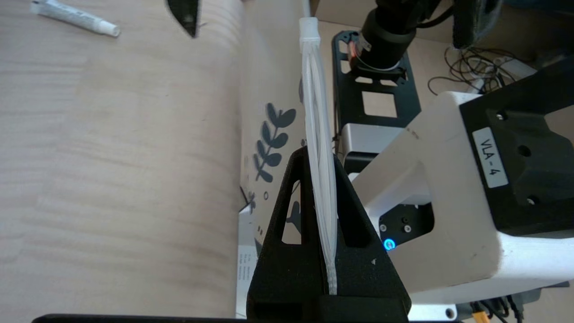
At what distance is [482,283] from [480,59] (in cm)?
179.0

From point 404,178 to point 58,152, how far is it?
0.949 feet

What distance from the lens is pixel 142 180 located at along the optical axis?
0.213 m

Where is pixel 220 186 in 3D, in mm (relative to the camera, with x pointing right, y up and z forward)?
(-52, -15, 229)

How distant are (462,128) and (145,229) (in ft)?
0.754

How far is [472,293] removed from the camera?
235mm

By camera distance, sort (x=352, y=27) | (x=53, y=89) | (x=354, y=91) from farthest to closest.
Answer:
(x=352, y=27) → (x=354, y=91) → (x=53, y=89)

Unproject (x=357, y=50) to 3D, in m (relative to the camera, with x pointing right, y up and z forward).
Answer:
(0.123, 0.202, 0.508)

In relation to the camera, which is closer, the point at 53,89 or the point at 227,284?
the point at 227,284

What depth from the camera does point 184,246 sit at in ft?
0.657

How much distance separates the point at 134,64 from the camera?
0.840 ft

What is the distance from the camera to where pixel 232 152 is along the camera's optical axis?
0.249 meters

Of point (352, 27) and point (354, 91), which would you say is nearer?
point (354, 91)

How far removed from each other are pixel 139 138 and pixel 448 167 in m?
0.234

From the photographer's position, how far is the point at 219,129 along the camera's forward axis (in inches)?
9.78

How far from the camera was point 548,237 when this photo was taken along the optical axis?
168mm

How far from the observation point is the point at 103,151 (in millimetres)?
216

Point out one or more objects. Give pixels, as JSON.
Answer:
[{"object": "white zip slider", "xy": [309, 28]}]
